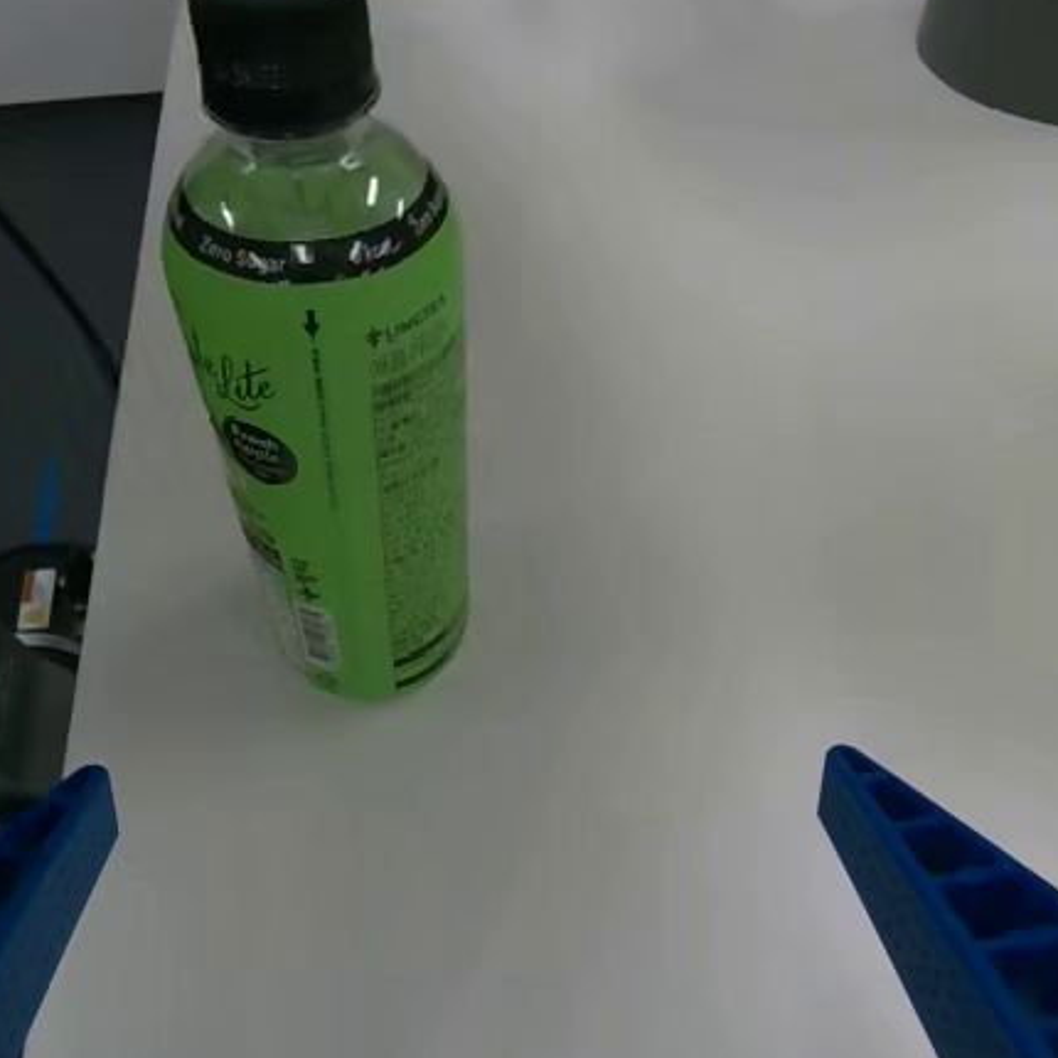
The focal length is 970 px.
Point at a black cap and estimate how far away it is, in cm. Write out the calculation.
Position in the image: (276, 25)
Opposite edges: (197, 51), (367, 24)
Size in the image = sqrt((367 - 197)^2 + (51 - 24)^2) = 172 px
Actual size: about 2.9 cm
Distance = focal length * actual size / size in the image = 970 * 2.9 / 172 = 16.4 cm
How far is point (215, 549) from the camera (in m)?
0.336
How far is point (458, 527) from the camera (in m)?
0.267
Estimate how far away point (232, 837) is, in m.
0.271
